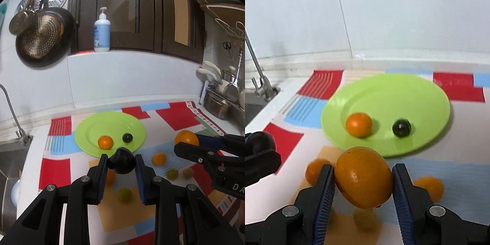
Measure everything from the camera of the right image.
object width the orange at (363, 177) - 3 centimetres
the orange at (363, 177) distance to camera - 10 centimetres
